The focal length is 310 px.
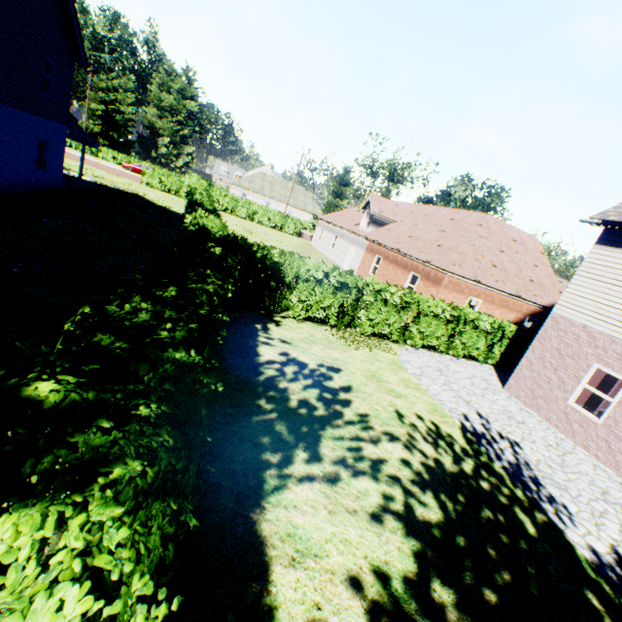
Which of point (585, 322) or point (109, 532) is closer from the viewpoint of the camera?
point (109, 532)

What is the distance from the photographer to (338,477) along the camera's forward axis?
523 cm

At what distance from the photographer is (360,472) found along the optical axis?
551 centimetres

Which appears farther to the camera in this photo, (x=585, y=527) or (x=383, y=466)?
(x=585, y=527)

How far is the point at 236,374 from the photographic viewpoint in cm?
700

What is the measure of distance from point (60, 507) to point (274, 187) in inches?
2761

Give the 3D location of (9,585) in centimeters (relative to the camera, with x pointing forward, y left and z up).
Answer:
(122, 118, -108)

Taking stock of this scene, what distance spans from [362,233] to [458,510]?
78.7 ft

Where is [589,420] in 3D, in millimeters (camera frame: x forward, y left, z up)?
(9867, -8834, -3469)

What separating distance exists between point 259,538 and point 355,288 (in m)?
9.39

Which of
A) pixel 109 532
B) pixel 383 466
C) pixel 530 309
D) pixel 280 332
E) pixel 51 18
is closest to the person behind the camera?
pixel 109 532

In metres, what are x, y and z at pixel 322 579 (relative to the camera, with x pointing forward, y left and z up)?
(3.68, -0.13, -3.18)

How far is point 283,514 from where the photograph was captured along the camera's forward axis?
14.0ft

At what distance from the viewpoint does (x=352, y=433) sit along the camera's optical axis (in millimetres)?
6469

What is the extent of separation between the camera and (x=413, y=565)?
4.25m

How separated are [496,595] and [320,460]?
2953mm

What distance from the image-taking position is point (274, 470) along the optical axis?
4902 mm

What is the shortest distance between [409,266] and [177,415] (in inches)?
771

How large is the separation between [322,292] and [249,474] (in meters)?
7.62

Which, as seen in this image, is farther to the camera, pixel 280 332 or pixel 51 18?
pixel 51 18

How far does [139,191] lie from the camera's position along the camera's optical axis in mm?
29391

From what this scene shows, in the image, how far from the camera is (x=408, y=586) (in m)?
3.96

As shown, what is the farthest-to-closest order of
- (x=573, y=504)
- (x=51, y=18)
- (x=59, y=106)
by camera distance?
1. (x=59, y=106)
2. (x=51, y=18)
3. (x=573, y=504)
